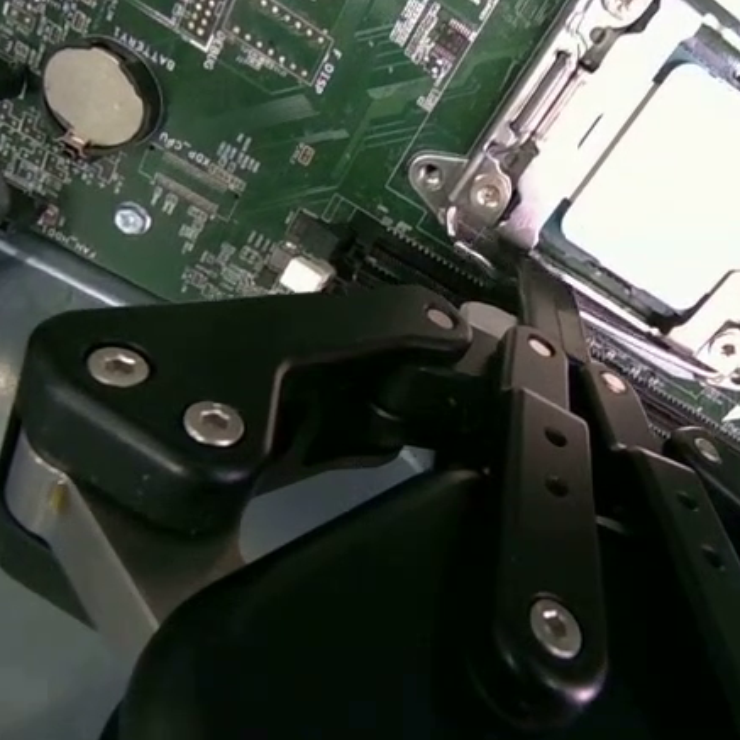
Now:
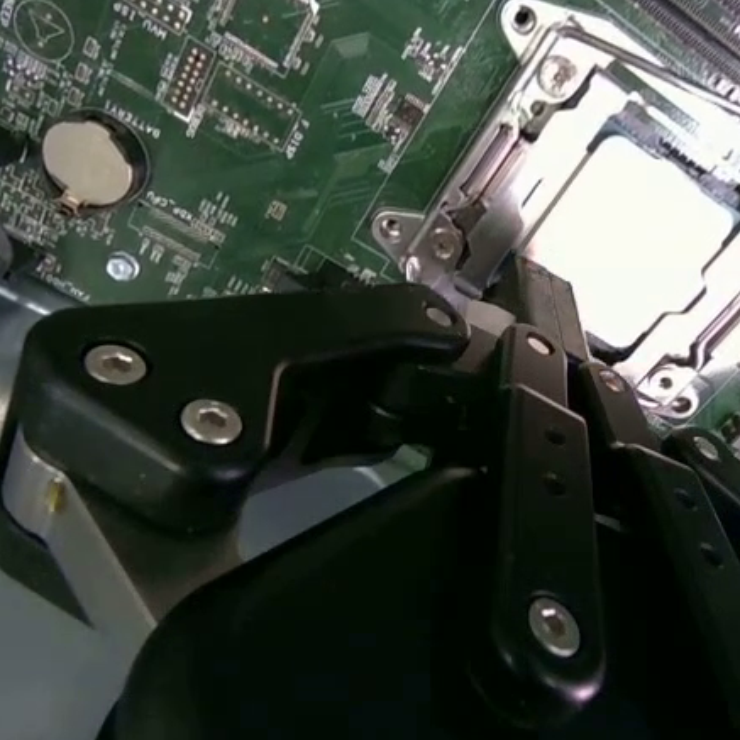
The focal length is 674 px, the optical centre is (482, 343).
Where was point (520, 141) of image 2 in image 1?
[579, 71]
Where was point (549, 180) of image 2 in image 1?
[609, 116]
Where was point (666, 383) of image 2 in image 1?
[728, 350]
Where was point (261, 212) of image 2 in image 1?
[286, 156]
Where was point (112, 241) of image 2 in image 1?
[121, 189]
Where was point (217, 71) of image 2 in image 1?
out of view
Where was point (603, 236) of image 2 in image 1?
[668, 181]
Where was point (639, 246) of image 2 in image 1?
[707, 193]
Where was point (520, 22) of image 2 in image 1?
out of view
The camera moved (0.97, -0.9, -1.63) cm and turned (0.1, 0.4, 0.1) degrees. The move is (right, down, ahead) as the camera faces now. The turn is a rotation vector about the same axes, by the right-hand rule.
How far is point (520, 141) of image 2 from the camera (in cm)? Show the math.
Match in image 1: (579, 71)
Lens distortion: small
With the camera's turn undone = (579, 71) rotated by (-0.1, -0.4, -0.1) degrees = (574, 72)
Shift in y = 72 − 141 = -69 px
Pixels from centre = 72 − 343 = -271 px
Depth = (focal length × move down − pixels from centre × move ahead) / shift = (674 × (-0.9) − (-271) × (-1.63)) / (-69) = (-606.6 − 441.73) / (-69) = -1048.33 / (-69) = 15.2 cm
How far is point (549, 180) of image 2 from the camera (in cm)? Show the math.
Match in image 1: (609, 116)
Lens distortion: small
With the camera's turn undone = (609, 116) rotated by (-0.1, -0.4, -0.1) degrees = (604, 117)
Shift in y = 117 − 180 = -63 px
Pixels from centre = 117 − 343 = -226 px
Depth = (focal length × move down − pixels from centre × move ahead) / shift = (674 × (-0.9) − (-226) × (-1.63)) / (-63) = (-606.6 − 368.38) / (-63) = -974.98 / (-63) = 15.5 cm
